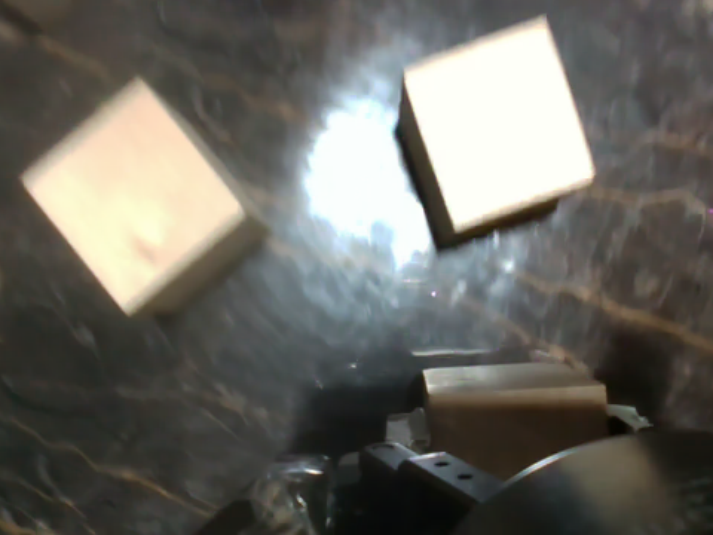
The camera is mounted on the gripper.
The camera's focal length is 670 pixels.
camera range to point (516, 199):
209 millimetres
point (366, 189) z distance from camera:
258 millimetres
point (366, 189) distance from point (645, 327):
120 millimetres
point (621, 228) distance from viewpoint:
254 millimetres
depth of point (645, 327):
253 millimetres
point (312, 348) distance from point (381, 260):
43 millimetres
